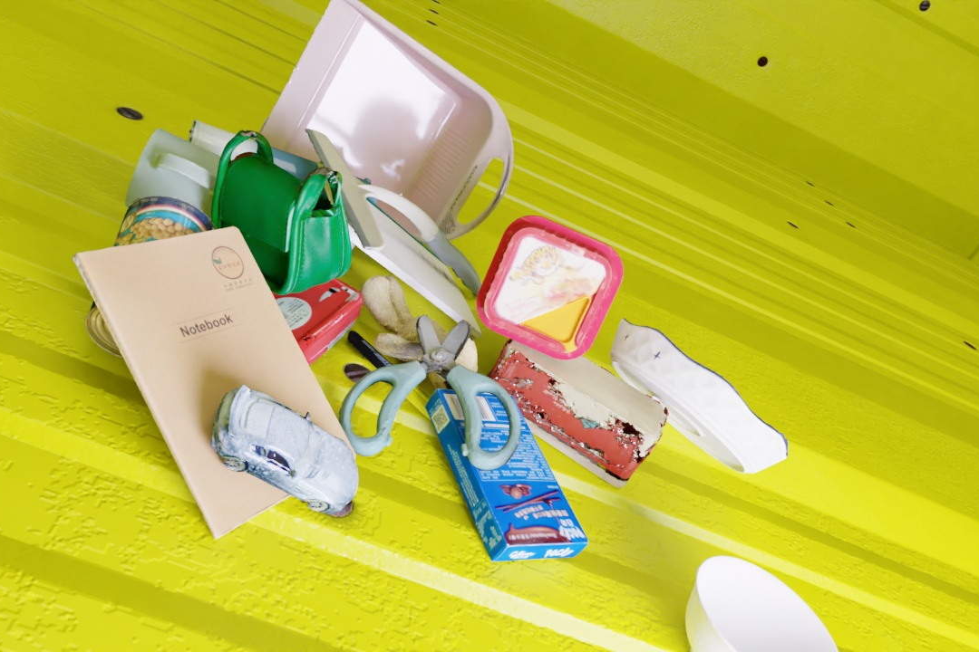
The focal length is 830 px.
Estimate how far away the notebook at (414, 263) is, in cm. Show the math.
Opposite edges: (348, 226), (481, 328)
True span ~ 17.9 cm
Span in pixels = sqrt((481 - 348)**2 + (328 - 226)**2) = 168 px
Distance from the camera = focal length * true span / span in pixels = 830 * 17.9 / 168 = 88.4 cm
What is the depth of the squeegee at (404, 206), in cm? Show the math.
Opposite edges: (317, 155), (480, 280)
True span ~ 22.2 cm
Span in pixels = sqrt((480 - 317)**2 + (280 - 155)**2) = 205 px
Distance from the camera = focal length * true span / span in pixels = 830 * 22.2 / 205 = 89.9 cm
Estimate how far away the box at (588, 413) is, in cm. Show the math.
Opposite edges: (498, 358), (652, 450)
True span ~ 17.3 cm
Span in pixels = sqrt((652 - 498)**2 + (450 - 358)**2) = 179 px
Distance from the camera = focal length * true span / span in pixels = 830 * 17.3 / 179 = 80.2 cm
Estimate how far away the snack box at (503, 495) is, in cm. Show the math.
Opposite edges: (449, 389), (538, 560)
True span ~ 15.9 cm
Span in pixels = sqrt((538 - 449)**2 + (560 - 389)**2) = 193 px
Distance from the camera = focal length * true span / span in pixels = 830 * 15.9 / 193 = 68.4 cm
